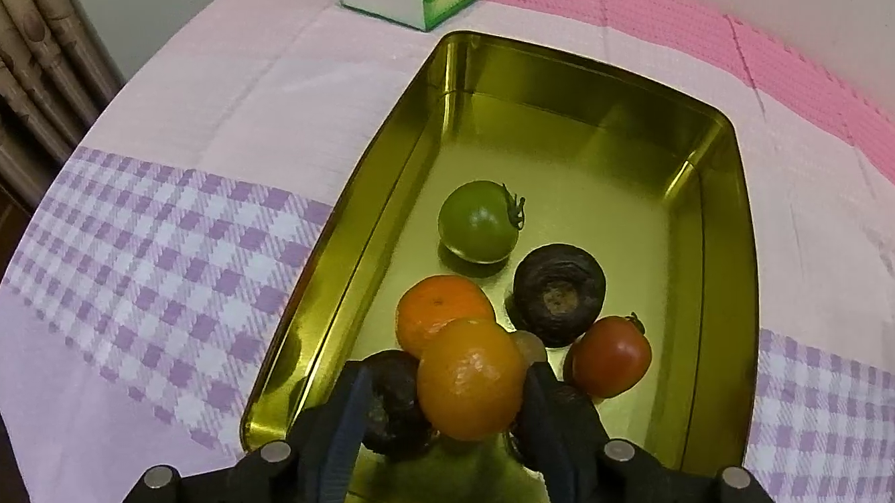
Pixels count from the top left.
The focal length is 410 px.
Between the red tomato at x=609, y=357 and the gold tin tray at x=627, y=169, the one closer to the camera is the red tomato.
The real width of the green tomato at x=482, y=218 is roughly 3.5 cm.
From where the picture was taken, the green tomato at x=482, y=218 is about 17.3 cm away.
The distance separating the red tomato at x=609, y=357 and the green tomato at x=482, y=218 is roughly 7.7 cm.
